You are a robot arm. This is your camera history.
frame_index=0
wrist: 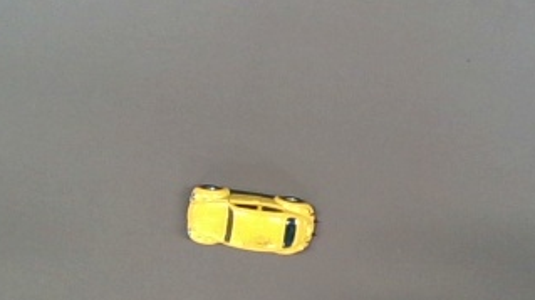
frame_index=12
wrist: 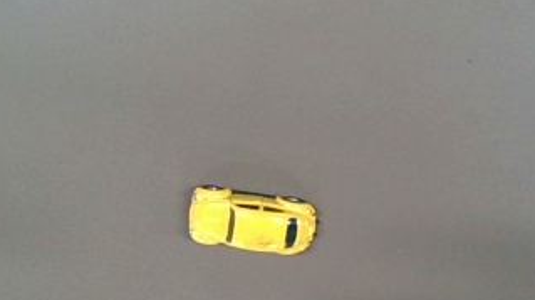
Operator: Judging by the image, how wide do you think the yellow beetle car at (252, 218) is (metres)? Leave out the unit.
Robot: 0.045
